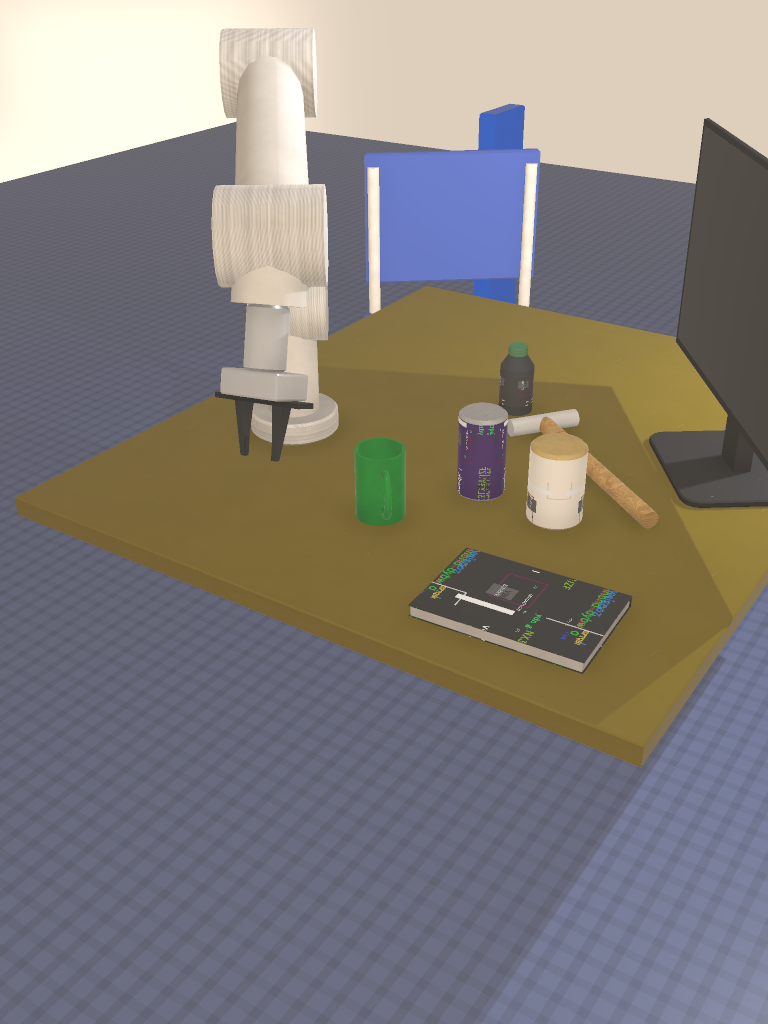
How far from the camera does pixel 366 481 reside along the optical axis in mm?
1471

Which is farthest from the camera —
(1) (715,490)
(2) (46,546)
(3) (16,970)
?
(2) (46,546)

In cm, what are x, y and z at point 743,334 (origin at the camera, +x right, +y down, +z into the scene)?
(47.9, -23.7, 151.5)

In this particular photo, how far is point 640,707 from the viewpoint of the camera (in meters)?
1.174

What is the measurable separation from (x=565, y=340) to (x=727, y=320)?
0.518m

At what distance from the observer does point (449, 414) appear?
5.903 feet

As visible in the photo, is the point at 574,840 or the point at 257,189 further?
the point at 574,840

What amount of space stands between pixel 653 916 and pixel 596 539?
0.703 m

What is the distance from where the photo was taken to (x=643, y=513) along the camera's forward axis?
1.478 meters

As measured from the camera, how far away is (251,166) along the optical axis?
3.946 ft

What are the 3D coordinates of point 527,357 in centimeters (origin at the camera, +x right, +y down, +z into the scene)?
(22.3, -24.0, 176.3)

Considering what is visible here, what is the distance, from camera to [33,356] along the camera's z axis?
3.856 meters

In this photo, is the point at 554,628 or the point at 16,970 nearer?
the point at 554,628

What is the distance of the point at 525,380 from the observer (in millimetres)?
1765

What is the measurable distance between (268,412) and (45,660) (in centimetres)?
96.4

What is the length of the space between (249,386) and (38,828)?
1135 millimetres

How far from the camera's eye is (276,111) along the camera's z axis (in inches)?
49.91

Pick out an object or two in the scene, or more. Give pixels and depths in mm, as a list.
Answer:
- monitor [725,328]: 1586 mm
- book [522,608]: 1304 mm
